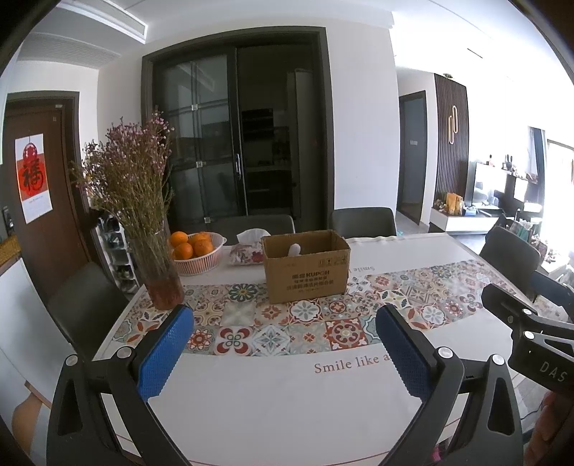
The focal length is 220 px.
From where the picture was taken, the surface at [366, 325] is about fifty-two centimetres away.
The vector from the open cardboard box @ [307, 267] to the floral tissue pack @ [248, 251] has a length of thirty-one centimetres.
Along the camera's viewing axis, the open cardboard box @ [307, 267] is fifty-eight centimetres out.
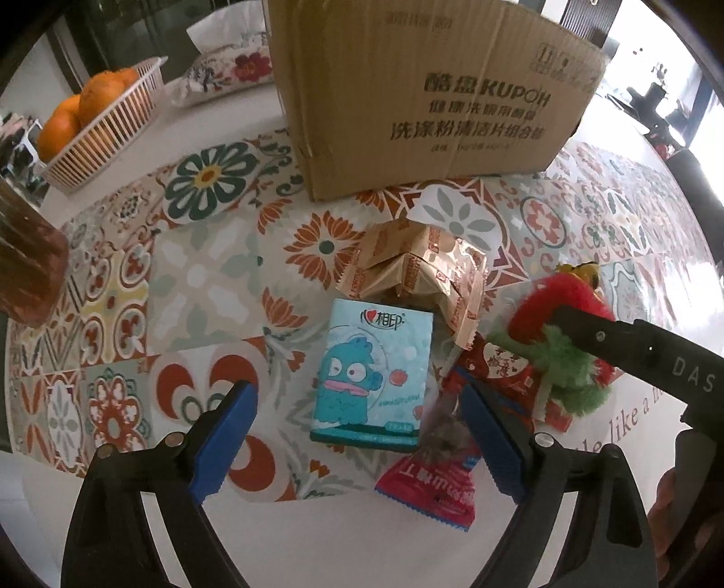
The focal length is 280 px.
From where the picture was taken, the brown box @ [421, 90] is about eleven centimetres away.
The vector from the surface at [132, 421] to the brown box @ [421, 90] has a length of twenty-seven centimetres.
Along the camera's viewing axis, the surface at [216, 397] is fifteen centimetres out.
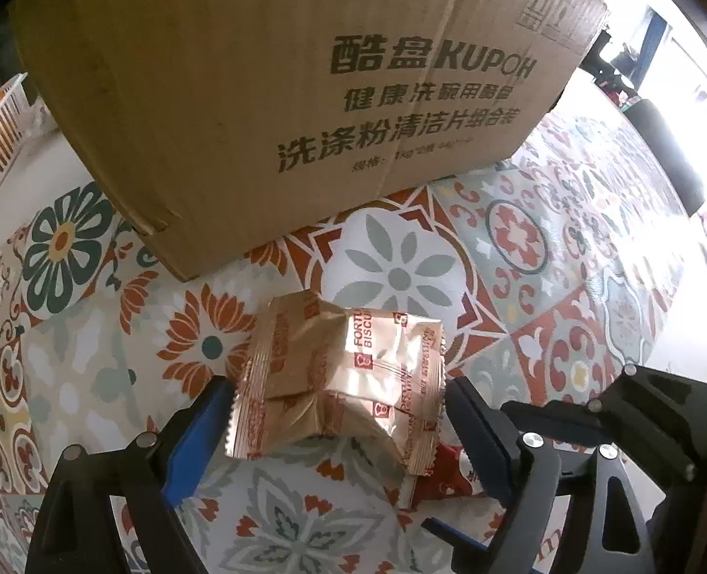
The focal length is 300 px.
From where the picture was taken, the red candy packet @ [445, 479] is about ten centimetres away.
The vector from the gold fortune biscuit packets @ [344, 377] to the surface at [554, 319] has a length of fourteen centimetres.
Along the camera's viewing axis, the cardboard box @ [296, 93] is seven centimetres out.
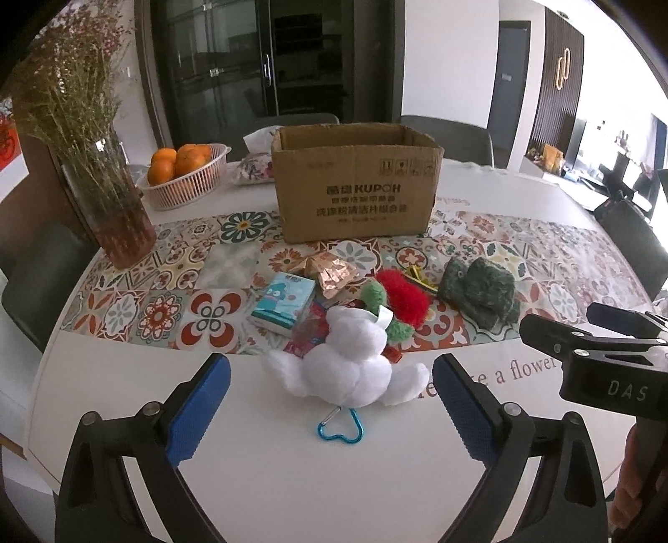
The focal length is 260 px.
From where the picture was taken, the dark green fuzzy plush @ [480, 293] is about twenty-nine centimetres away.
The vector from the dark green fuzzy plush @ [480, 293] to the patterned pouch @ [253, 169] has a length of fifty-one centimetres.
Along the camera's viewing axis, the foil wrapper @ [334, 272] is thirty-three centimetres out.
